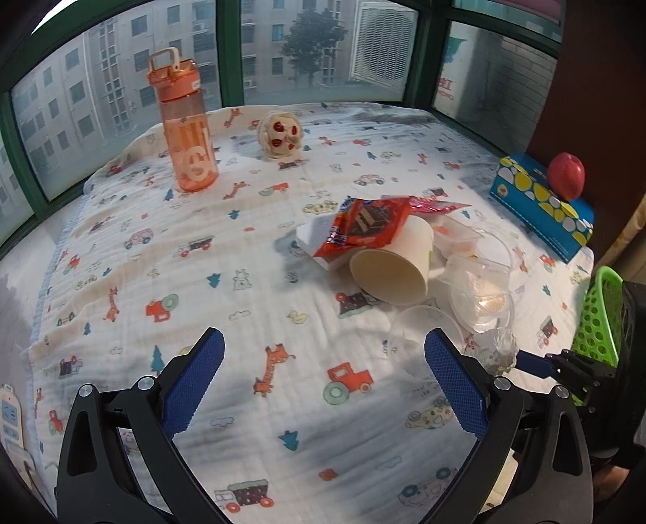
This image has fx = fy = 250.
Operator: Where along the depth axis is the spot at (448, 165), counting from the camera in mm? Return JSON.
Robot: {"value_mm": 461}
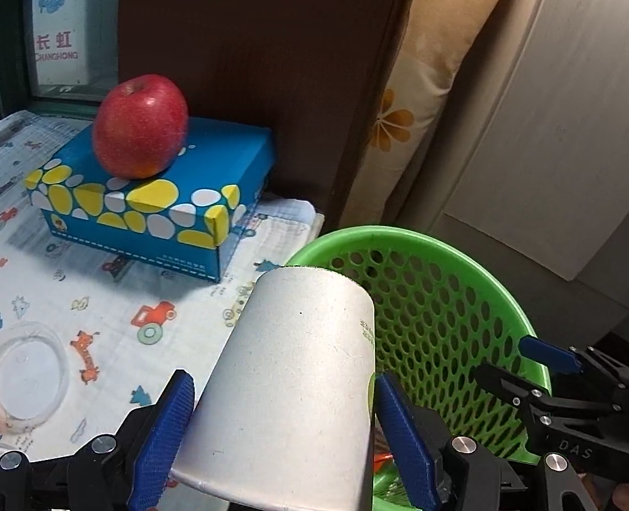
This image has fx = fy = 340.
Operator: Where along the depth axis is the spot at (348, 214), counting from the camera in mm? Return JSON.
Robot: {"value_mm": 816}
